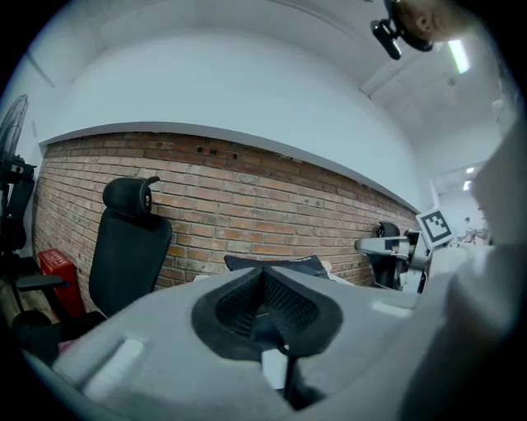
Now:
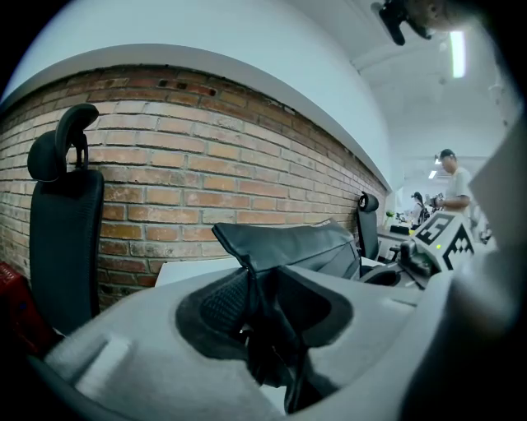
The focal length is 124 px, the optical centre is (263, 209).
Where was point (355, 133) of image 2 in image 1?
[362, 168]
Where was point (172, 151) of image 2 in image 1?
[209, 201]
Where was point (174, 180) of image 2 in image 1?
[210, 220]
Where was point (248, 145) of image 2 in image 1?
[262, 194]
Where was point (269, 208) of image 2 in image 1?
[278, 242]
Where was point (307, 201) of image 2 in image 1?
[315, 236]
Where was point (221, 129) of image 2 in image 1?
[242, 184]
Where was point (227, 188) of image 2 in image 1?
[246, 227]
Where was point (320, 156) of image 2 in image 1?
[329, 195]
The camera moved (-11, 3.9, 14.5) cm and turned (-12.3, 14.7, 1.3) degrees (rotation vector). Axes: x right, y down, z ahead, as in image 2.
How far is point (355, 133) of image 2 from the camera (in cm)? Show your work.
In image 1: (362, 168)
Lens distortion: too large to triangulate
Depth by eye ≈ 61.6 cm
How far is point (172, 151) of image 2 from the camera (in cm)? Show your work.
In image 1: (209, 201)
Lens distortion: too large to triangulate
Depth by eye ≈ 31.5 cm
